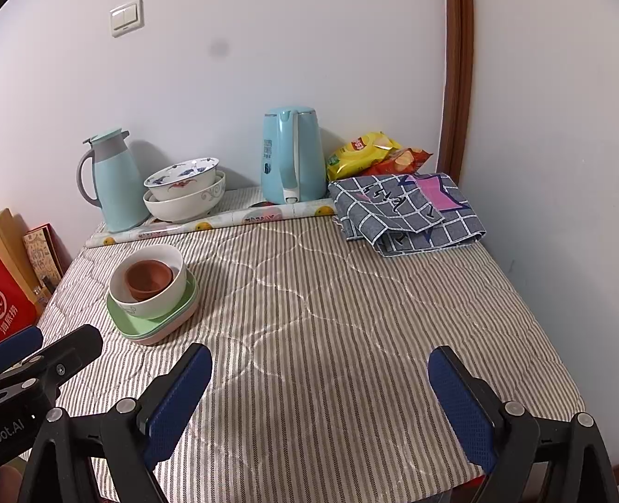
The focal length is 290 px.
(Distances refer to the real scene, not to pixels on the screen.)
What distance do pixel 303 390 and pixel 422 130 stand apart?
698 mm

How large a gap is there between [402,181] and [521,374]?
406 mm

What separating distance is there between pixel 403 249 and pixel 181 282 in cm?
35.4

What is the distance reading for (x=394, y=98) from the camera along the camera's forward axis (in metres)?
0.63

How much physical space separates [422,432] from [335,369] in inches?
4.86

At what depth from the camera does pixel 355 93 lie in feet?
2.03

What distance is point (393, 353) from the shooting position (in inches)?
12.63

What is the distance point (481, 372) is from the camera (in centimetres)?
28.2

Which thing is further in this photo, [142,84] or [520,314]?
[142,84]

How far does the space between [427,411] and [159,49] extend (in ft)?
2.80

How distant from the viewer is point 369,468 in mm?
214

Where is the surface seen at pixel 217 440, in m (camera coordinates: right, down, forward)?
(-0.100, 0.197, 0.242)

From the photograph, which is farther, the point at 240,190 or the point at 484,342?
the point at 240,190

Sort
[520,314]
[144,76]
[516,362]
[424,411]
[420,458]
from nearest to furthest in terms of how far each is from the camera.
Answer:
[420,458], [424,411], [516,362], [520,314], [144,76]

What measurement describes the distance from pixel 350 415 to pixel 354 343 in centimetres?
9.5

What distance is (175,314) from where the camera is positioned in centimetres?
34.0

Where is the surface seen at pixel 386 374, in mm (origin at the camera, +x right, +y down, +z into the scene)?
(89, 141, 298)

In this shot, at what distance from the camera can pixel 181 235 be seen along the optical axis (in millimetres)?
553

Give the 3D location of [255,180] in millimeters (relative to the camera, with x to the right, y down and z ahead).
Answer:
(-141, -186, 718)

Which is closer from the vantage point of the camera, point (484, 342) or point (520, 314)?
point (484, 342)

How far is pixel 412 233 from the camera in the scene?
0.49 metres

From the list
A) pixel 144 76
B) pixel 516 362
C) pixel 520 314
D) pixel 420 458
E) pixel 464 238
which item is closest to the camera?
pixel 420 458

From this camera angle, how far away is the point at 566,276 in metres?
0.36
